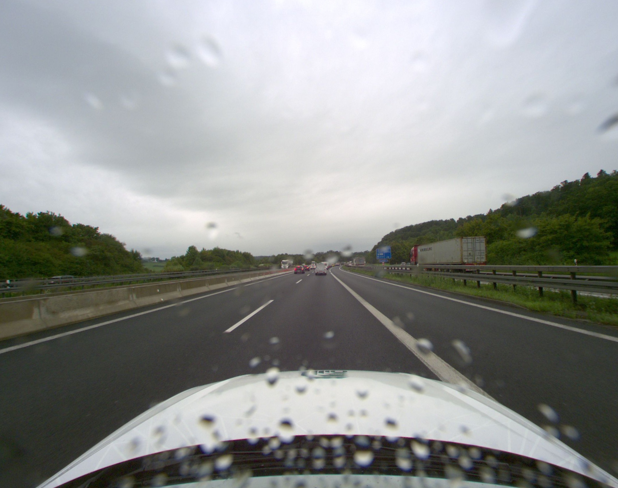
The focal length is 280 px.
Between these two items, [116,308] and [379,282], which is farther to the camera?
[379,282]

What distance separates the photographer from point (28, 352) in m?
5.33

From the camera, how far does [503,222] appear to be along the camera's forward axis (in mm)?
42914

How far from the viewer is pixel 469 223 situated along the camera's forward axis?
51.1 metres

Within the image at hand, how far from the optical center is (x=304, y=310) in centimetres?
938

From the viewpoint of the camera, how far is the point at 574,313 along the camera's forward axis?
7.33 metres

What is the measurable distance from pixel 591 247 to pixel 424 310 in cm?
3282

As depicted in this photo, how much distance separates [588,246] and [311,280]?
29.1 metres

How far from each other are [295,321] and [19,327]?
6.48 m

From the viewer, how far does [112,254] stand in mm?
64600

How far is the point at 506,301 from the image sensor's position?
32.9 ft

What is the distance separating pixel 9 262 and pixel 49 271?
200 inches

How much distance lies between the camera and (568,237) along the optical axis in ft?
97.8

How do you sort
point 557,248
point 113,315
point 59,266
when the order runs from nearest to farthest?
point 113,315
point 557,248
point 59,266

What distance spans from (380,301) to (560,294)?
610 cm

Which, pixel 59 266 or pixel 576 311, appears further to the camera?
pixel 59 266

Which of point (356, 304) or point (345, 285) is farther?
point (345, 285)

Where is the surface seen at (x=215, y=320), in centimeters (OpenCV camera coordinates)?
(-267, 219, 815)

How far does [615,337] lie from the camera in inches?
204

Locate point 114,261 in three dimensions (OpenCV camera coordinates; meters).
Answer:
(-42.89, 4.09, 64.55)

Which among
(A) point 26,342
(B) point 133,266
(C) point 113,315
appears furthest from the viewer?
(B) point 133,266

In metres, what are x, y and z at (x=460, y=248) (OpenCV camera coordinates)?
(14.93, 0.50, 27.14)

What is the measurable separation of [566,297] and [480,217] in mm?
49460
